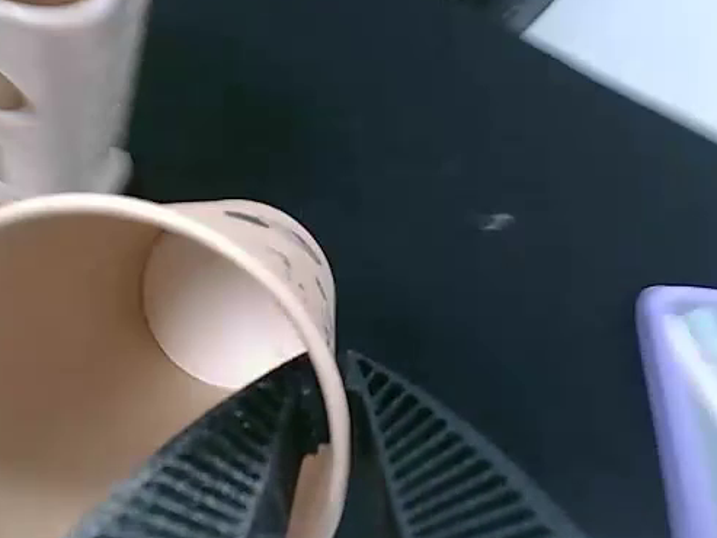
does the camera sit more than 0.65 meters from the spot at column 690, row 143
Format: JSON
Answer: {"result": false}
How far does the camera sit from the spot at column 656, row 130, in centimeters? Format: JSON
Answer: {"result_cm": 47.8}
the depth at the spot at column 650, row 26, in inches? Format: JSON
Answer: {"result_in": 38.2}
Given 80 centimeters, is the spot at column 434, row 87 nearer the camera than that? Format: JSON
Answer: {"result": true}
